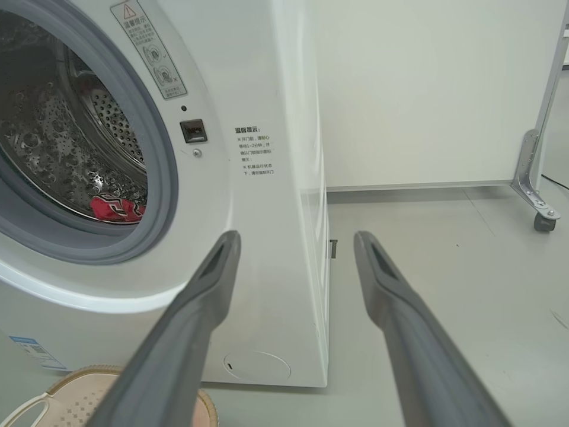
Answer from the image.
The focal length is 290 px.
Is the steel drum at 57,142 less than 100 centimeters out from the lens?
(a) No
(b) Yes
b
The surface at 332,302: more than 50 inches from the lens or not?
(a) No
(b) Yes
a
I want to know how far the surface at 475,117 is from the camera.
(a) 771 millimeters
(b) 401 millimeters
a
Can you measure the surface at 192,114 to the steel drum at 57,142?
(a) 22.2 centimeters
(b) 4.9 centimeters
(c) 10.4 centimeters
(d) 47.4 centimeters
d
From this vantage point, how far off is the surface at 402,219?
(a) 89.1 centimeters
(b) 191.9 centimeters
a
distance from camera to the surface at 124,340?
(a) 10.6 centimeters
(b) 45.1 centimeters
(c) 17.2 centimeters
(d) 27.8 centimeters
b
